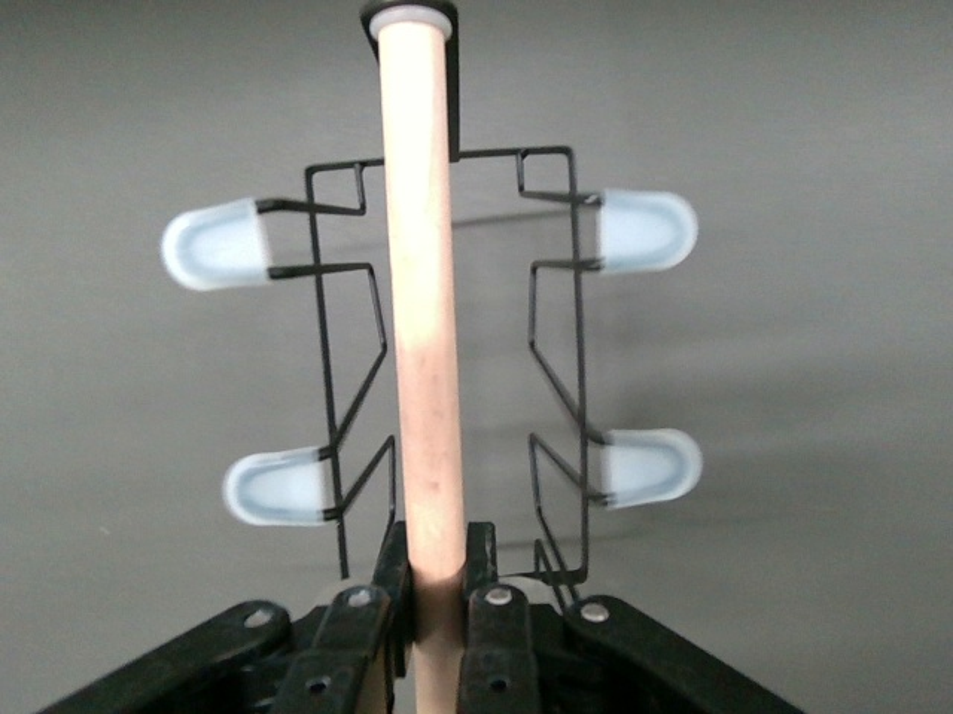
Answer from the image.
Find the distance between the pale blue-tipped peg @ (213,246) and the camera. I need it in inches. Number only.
5.8
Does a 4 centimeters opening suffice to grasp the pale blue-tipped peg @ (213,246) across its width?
Yep.
